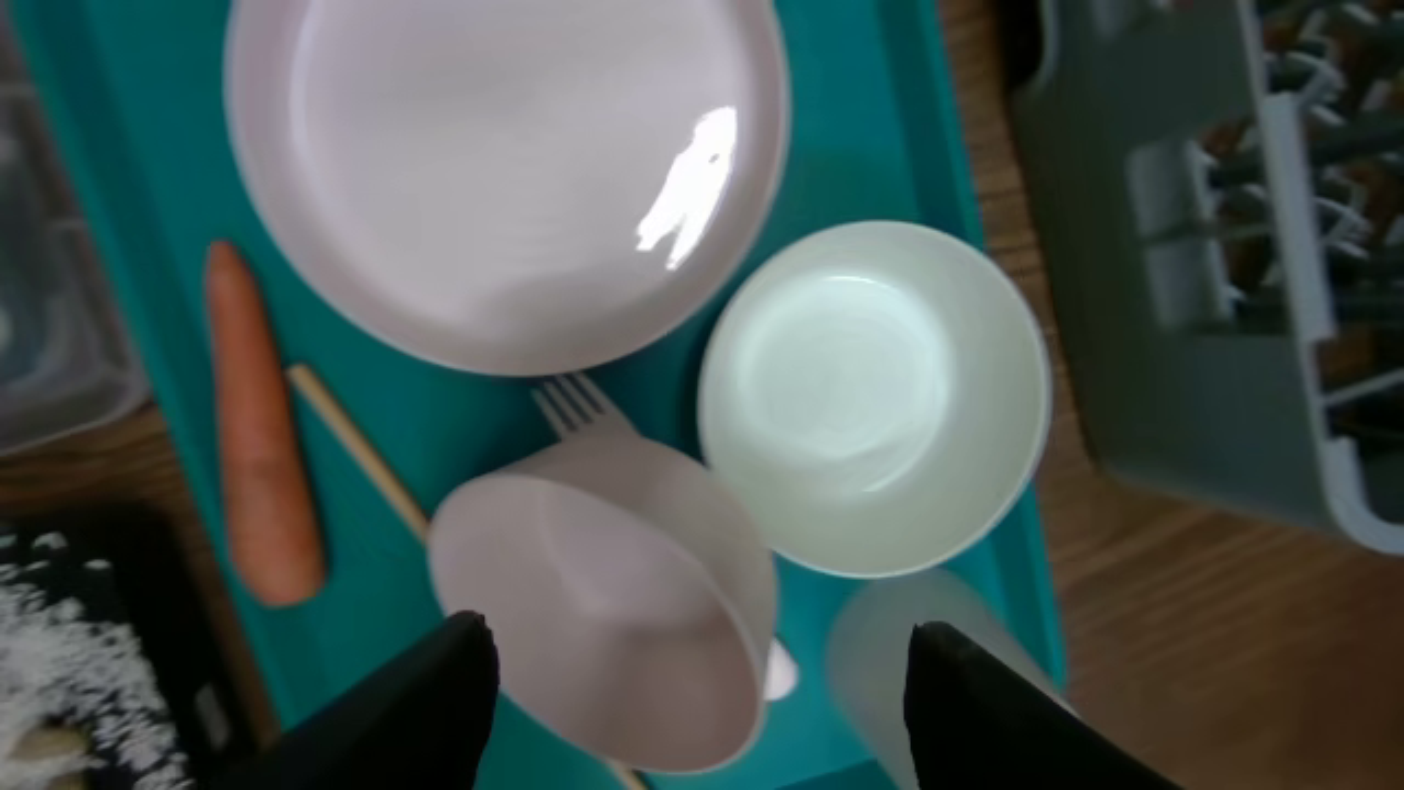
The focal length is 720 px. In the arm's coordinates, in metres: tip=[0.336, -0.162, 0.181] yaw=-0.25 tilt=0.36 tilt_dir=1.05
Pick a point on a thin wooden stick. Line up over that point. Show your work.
Thin wooden stick: at (303, 380)
Going straight down, the gripper lands at: (660, 456)
Gap right in the picture ≈ -0.131 m
Gap up in the picture ≈ 0.020 m
Picture right, in the arm's axes = (cos(yaw), sin(yaw)) = (cos(-0.25), sin(-0.25)) = (0.969, -0.247)
Picture up, in the arm's axes = (-sin(yaw), cos(yaw)) = (0.247, 0.969)
Move = gap right × picture right + gap up × picture up = -0.131 × (0.969, -0.247) + 0.020 × (0.247, 0.969) = (-0.122, 0.052) m
Target = tip + move = (0.336, -0.162) + (-0.122, 0.052) = (0.214, -0.110) m
Length of the move = √((-0.122)² + 0.052²) = 0.133 m
Lined up before the move (within 0.02 m)? 0.133 ≥ 0.02, so no
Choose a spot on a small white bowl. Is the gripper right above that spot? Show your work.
Small white bowl: at (874, 398)
Going straight down, the gripper lands at: (660, 456)
Gap right in the picture ≈ 0.087 m
Gap up in the picture ≈ 0.013 m
Picture right, in the arm's axes = (cos(yaw), sin(yaw)) = (cos(-0.25), sin(-0.25)) = (0.969, -0.247)
Picture up, in the arm's axes = (-sin(yaw), cos(yaw)) = (0.247, 0.969)
Move = gap right × picture right + gap up × picture up = 0.087 × (0.969, -0.247) + 0.013 × (0.247, 0.969) = (0.088, -0.009) m
Target = tip + move = (0.336, -0.162) + (0.088, -0.009) = (0.424, -0.171) m
Length of the move = √(0.088² + (-0.009)²) = 0.088 m
Lined up (within 0.02 m)? 0.088 ≥ 0.02, so no
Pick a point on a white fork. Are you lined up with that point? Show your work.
White fork: at (578, 407)
Going straight down, the gripper lands at: (660, 456)
Gap right in the picture ≈ -0.029 m
Gap up in the picture ≈ 0.010 m
Picture right, in the arm's axes = (cos(yaw), sin(yaw)) = (cos(-0.25), sin(-0.25)) = (0.969, -0.247)
Picture up, in the arm's axes = (-sin(yaw), cos(yaw)) = (0.247, 0.969)
Move = gap right × picture right + gap up × picture up = -0.029 × (0.969, -0.247) + 0.010 × (0.247, 0.969) = (-0.026, 0.017) m
Target = tip + move = (0.336, -0.162) + (-0.026, 0.017) = (0.310, -0.145) m
Length of the move = √((-0.026)² + 0.017²) = 0.031 m
Lined up (within 0.02 m)? 0.031 ≥ 0.02, so no
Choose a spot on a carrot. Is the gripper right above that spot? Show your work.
Carrot: at (270, 516)
Going straight down, the gripper lands at: (660, 456)
Gap right in the picture ≈ -0.136 m
Gap up in the picture ≈ -0.026 m
Picture right, in the arm's axes = (cos(yaw), sin(yaw)) = (cos(-0.25), sin(-0.25)) = (0.969, -0.247)
Picture up, in the arm's axes = (-sin(yaw), cos(yaw)) = (0.247, 0.969)
Move = gap right × picture right + gap up × picture up = -0.136 × (0.969, -0.247) + (-0.026) × (0.247, 0.969) = (-0.138, 0.008) m
Target = tip + move = (0.336, -0.162) + (-0.138, 0.008) = (0.198, -0.154) m
Length of the move = √((-0.138)² + 0.008²) = 0.138 m
Lined up (within 0.02 m)? 0.138 ≥ 0.02, so no
